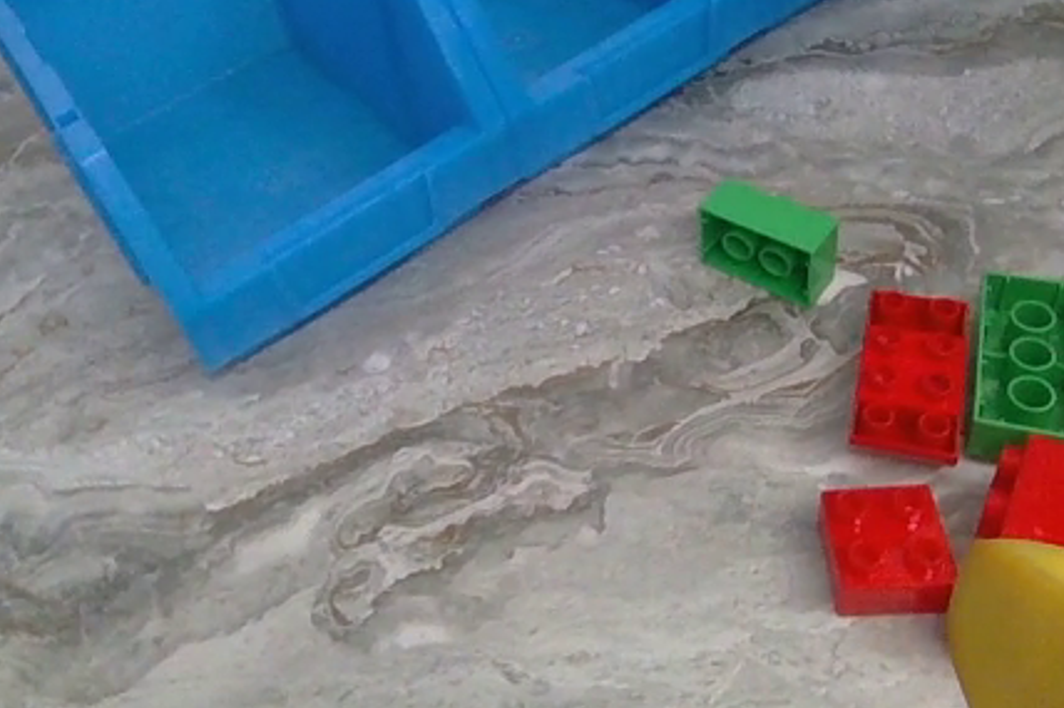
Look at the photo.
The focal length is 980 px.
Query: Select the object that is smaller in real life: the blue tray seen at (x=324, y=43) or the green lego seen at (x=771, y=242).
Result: The green lego.
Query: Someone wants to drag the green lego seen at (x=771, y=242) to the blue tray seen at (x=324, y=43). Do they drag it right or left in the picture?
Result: Left.
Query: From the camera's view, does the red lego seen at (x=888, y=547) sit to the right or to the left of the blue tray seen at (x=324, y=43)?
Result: Right.
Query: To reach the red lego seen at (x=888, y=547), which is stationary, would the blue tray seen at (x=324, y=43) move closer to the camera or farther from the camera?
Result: Closer.
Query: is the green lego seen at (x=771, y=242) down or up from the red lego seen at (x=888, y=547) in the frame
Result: Up.
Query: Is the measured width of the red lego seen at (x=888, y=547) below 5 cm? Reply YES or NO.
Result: YES.
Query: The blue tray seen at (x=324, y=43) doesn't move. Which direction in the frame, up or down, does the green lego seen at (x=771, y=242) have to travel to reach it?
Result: Up.
